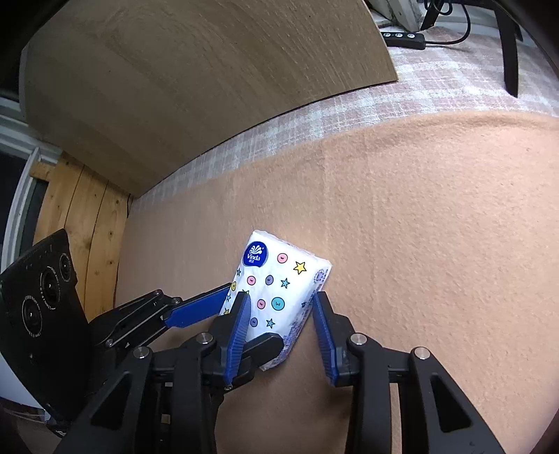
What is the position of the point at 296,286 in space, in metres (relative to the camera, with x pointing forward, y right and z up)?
(0.120, 0.009, -0.025)

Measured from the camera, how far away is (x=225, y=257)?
0.632ft

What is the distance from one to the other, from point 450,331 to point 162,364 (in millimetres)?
137

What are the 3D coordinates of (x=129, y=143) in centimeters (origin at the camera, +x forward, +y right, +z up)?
(25.1, -23.7, 15.3)

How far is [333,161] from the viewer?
14.8 centimetres

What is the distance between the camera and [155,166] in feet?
0.996

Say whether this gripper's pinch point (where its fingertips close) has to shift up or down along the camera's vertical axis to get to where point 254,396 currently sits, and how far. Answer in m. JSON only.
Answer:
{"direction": "down", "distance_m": 0.089}

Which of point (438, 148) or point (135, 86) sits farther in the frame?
point (135, 86)

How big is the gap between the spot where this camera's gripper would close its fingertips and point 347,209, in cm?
7.1

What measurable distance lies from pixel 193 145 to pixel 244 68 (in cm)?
14.1

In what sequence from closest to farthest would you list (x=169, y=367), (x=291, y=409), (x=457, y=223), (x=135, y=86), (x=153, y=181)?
(x=169, y=367), (x=457, y=223), (x=291, y=409), (x=135, y=86), (x=153, y=181)

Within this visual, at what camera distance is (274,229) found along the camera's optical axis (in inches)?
6.52

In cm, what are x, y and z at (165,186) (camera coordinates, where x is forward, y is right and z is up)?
(33.0, -20.0, 9.6)

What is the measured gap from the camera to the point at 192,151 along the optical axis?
264mm

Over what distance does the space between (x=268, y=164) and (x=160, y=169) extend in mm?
235

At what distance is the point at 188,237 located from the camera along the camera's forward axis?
240 mm

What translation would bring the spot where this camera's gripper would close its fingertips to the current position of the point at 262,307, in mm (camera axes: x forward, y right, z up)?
(-5, -12, -3)

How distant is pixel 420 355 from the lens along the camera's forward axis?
0.202 feet

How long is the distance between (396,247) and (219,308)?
12.8 centimetres

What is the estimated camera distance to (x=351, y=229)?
130 mm

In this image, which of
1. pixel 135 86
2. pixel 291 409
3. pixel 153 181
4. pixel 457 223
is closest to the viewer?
pixel 457 223

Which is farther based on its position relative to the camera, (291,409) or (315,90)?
(315,90)

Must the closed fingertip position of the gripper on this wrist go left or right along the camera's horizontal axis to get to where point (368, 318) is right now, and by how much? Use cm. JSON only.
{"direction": "right", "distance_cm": 4.9}

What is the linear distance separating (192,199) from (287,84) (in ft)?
0.579

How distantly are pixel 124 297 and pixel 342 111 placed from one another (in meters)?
0.502

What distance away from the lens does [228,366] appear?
0.218ft

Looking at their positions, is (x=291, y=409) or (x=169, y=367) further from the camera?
(x=291, y=409)
